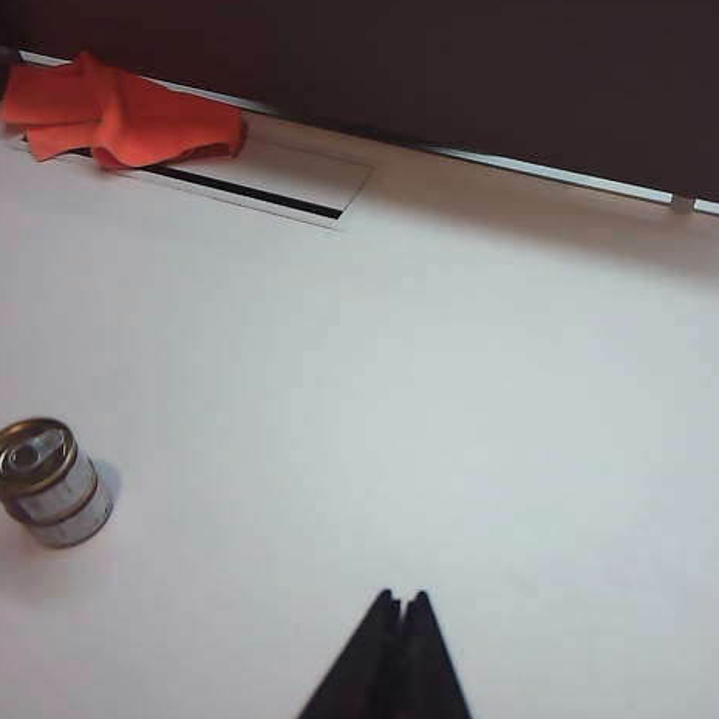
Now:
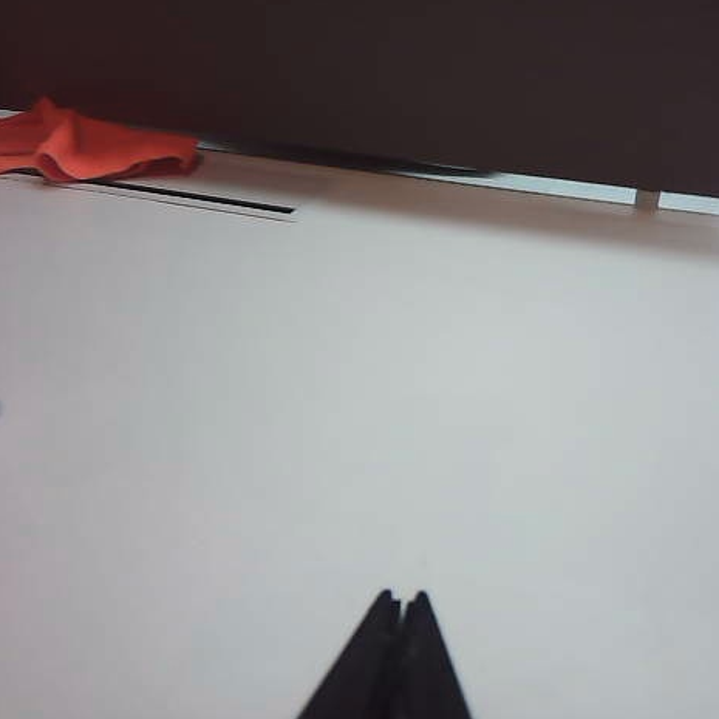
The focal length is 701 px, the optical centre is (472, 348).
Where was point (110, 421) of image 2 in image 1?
[210, 497]
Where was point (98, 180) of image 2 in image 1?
[149, 167]
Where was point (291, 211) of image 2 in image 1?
[339, 214]
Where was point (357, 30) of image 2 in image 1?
[401, 26]
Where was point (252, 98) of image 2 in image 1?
[295, 75]
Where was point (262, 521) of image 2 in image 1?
[339, 611]
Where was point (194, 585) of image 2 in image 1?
[294, 672]
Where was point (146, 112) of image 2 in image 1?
[188, 75]
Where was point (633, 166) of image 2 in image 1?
[671, 177]
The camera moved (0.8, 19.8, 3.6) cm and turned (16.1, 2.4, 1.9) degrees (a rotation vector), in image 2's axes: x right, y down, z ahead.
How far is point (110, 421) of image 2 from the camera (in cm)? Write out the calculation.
Same point in image 1: (210, 497)
Lens distortion: small
With the camera's turn undone = (210, 497) rotated by (-16.1, -2.4, -1.9) degrees = (153, 738)
Parallax in y = 738 − 421 = 317 px
Pixels from centre = 738 − 348 = 390 px
Depth = (focal length × move down − pixels from centre × move ahead) / parallax = (701 × 19.8 − 390 × 3.6) / 317 = (13879.8 − 1404) / 317 = 12475.8 / 317 = 39.4 cm
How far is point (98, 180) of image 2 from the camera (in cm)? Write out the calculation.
Same point in image 1: (149, 167)
Lens distortion: small
With the camera's turn undone = (149, 167) rotated by (-16.1, -2.4, -1.9) degrees = (120, 377)
Parallax in y = 377 − 180 = 197 px
Pixels from centre = 377 − 348 = 29 px
Depth = (focal length × move down − pixels from centre × move ahead) / parallax = (701 × 19.8 − 29 × 3.6) / 197 = (13879.8 − 104.4) / 197 = 13775.4 / 197 = 69.9 cm
